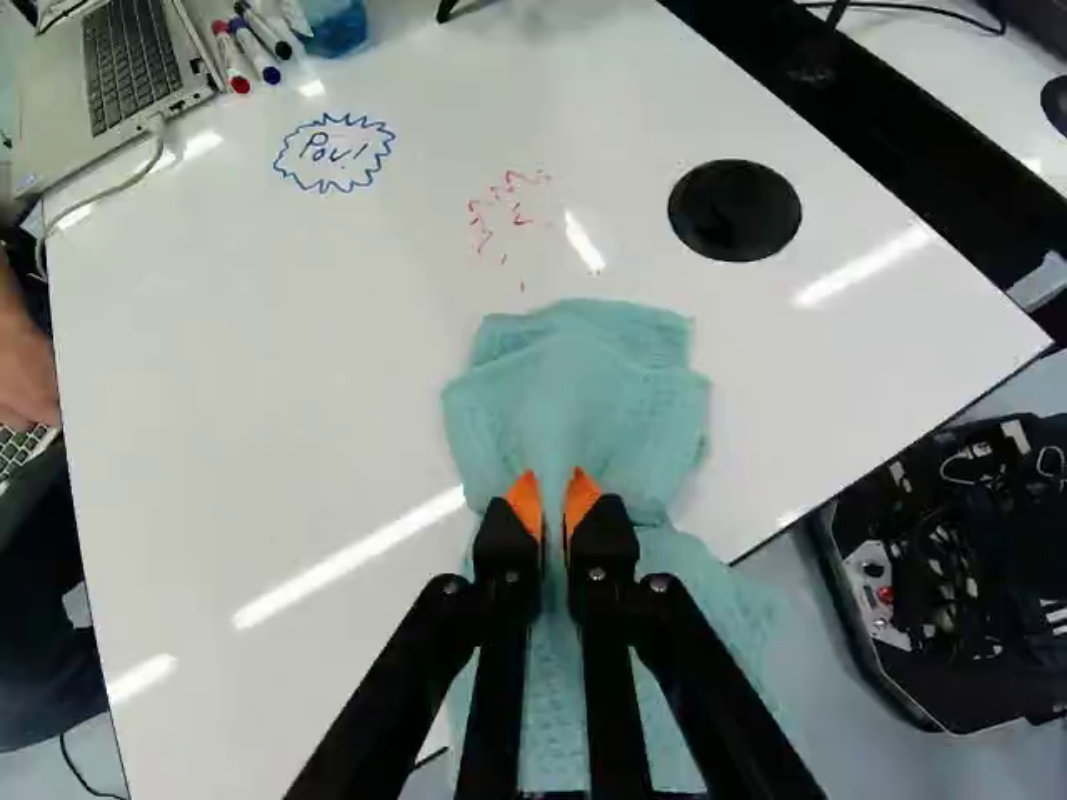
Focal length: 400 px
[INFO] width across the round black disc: 91 mm.
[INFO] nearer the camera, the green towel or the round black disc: The green towel.
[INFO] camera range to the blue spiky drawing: 339 mm.
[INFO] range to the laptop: 395 mm.
